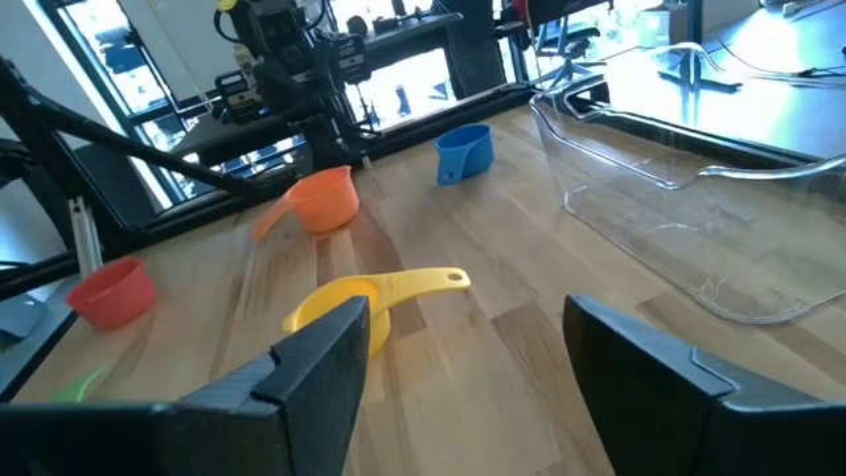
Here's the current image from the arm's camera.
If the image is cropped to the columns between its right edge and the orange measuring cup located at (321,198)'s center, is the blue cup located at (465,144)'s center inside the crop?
yes

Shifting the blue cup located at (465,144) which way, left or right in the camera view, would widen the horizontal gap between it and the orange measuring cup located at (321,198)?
right

